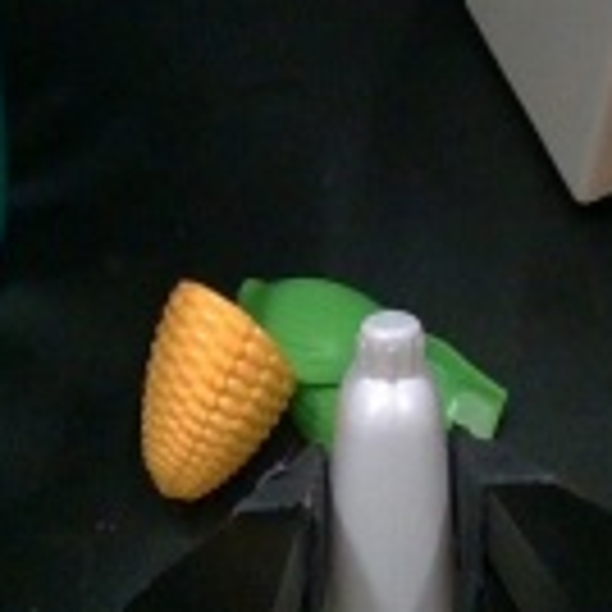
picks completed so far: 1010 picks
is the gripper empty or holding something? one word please holding
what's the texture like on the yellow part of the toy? it's covered in rows of raised, rounded kernel bumps.
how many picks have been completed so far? 1010 picks
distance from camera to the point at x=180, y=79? 298 mm.
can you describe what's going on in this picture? a dark gripper has a shiny, pale grey bottle-shaped object between its fingers. behind it, a toy corn cob with yellow kernels and green husk-like parts lies on a dark surface. part of a pale, boxy object shows in the top right corner.
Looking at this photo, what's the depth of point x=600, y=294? 219 mm from the camera.
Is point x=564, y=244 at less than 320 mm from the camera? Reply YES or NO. YES
